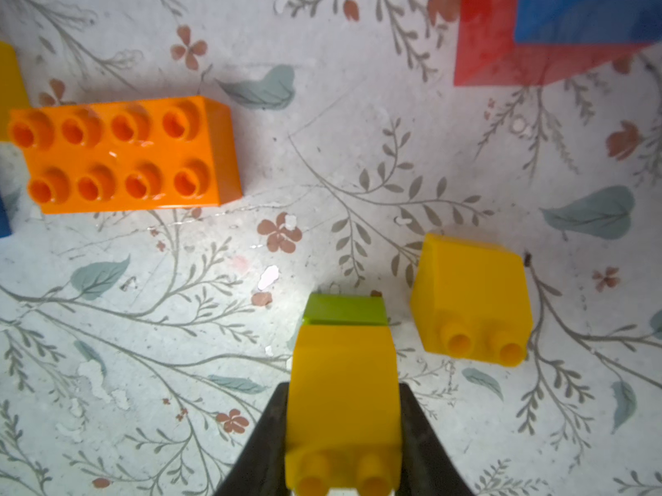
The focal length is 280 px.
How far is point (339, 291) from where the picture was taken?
11.9 centimetres

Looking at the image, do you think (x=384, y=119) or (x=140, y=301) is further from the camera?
(x=140, y=301)

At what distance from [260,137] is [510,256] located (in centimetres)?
10.0

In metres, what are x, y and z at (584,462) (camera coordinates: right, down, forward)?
(0.125, 0.098, 0.133)

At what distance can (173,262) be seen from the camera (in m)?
0.122

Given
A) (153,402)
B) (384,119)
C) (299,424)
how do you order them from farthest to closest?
1. (153,402)
2. (384,119)
3. (299,424)

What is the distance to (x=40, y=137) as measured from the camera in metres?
0.089

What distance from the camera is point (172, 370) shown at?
0.138 m

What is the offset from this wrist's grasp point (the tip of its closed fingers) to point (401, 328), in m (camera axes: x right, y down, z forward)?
(0.026, -0.016, 0.025)

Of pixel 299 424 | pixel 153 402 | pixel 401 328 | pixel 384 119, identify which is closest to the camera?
pixel 299 424

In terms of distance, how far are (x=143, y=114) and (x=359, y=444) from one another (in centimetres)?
11.0

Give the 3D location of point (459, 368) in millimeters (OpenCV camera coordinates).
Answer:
(59, 51, 124)

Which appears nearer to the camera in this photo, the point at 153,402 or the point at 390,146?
the point at 390,146

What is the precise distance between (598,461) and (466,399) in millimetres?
75

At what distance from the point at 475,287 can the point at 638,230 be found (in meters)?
0.074

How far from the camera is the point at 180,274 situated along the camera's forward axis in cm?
12.3

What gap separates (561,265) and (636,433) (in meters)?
0.093

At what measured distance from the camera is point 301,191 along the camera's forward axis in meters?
0.109

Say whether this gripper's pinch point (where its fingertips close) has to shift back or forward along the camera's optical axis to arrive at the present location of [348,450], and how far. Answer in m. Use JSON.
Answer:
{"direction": "back", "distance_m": 0.021}

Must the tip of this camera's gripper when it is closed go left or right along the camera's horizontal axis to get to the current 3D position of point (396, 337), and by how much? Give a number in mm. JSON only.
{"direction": "right", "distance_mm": 24}

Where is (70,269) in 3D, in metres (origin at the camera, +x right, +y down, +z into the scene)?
(-0.114, 0.009, 0.127)

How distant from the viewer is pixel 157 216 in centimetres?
11.7

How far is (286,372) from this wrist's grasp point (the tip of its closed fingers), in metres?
0.045

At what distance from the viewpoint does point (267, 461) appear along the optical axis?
6.6cm

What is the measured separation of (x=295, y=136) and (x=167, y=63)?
51mm

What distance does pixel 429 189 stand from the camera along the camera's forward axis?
10.4 centimetres

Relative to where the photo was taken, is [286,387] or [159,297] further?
[159,297]
